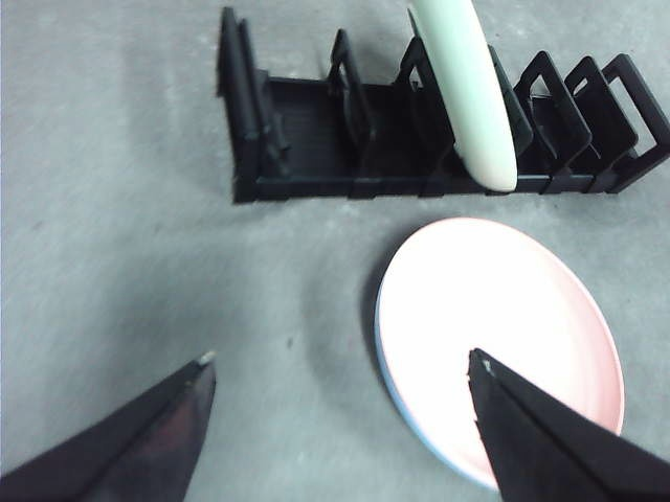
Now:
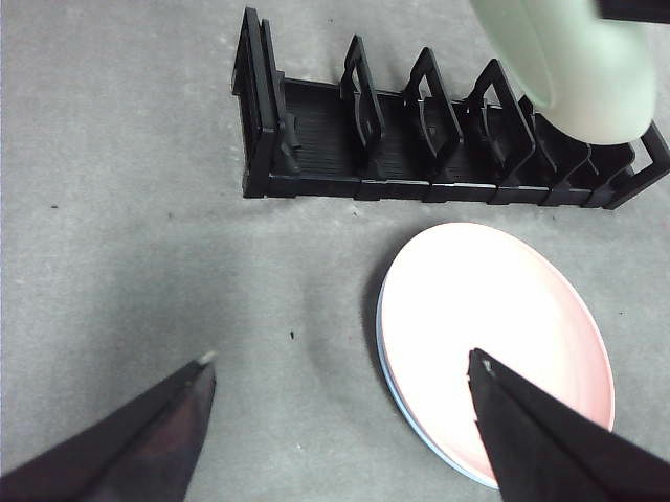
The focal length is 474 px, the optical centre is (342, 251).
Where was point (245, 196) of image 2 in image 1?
[235, 202]
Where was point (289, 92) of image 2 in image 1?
[276, 91]
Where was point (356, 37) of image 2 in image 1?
[340, 31]
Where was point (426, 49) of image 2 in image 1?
[415, 39]
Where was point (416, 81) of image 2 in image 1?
[406, 72]
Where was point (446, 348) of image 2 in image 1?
[449, 348]
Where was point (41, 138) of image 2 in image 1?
[22, 154]
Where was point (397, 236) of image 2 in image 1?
[394, 235]
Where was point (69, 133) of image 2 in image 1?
[51, 147]
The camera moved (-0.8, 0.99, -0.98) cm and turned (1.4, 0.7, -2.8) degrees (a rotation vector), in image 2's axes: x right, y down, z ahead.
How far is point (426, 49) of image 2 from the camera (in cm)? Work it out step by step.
In image 1: (415, 39)
Lens distortion: small
With the camera's turn undone = (415, 39) rotated by (-1.4, -0.7, 2.8) degrees = (418, 57)
Disparity in x = 418 - 426 = -8 px, too small to triangulate
Estimated depth ~ 40.3 cm
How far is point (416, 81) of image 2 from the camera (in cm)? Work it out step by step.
In image 1: (406, 72)
Lens distortion: small
With the camera's turn undone = (406, 72) rotated by (-1.4, -0.7, 2.8) degrees = (408, 89)
Disparity in x = 408 - 416 = -8 px, too small to triangulate
Estimated depth ~ 43.1 cm
